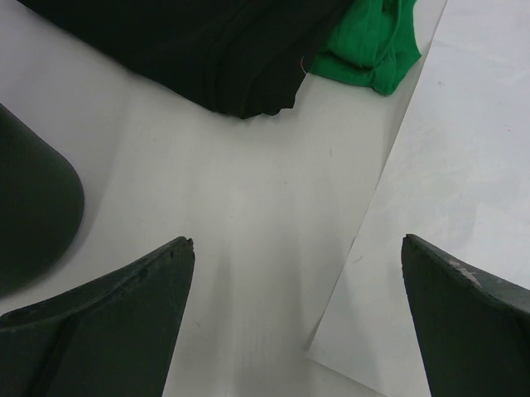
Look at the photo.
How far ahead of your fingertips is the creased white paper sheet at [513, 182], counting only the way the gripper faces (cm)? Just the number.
7.1
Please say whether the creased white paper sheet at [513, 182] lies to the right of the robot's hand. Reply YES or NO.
YES.
